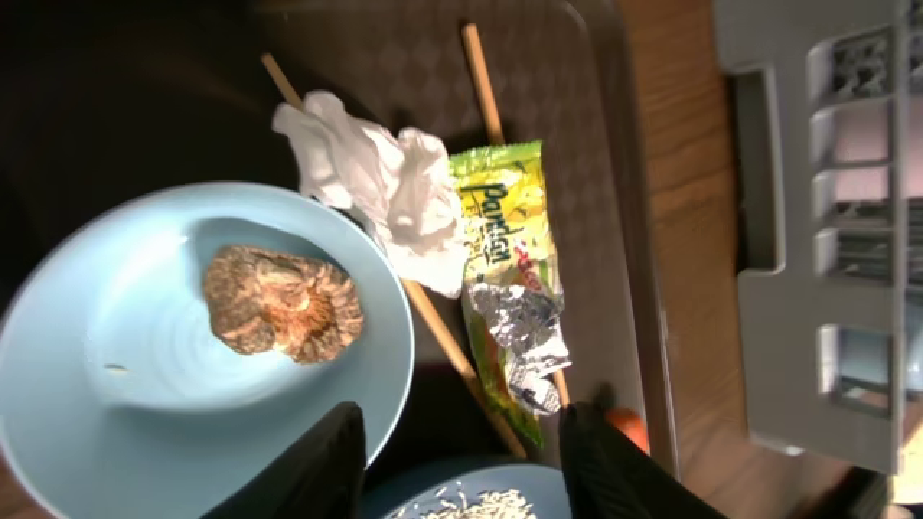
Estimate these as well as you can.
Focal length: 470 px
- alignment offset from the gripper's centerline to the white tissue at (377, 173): left 2.9 cm; up 2.8 cm
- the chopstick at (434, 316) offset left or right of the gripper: left 1.4 cm
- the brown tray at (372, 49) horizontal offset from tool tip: left 4.1 cm
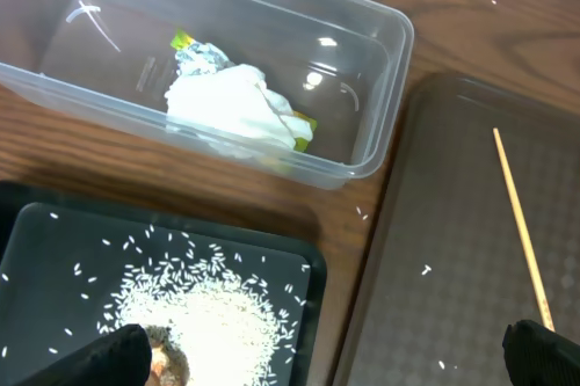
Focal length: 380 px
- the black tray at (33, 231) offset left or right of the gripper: left 24.6 cm
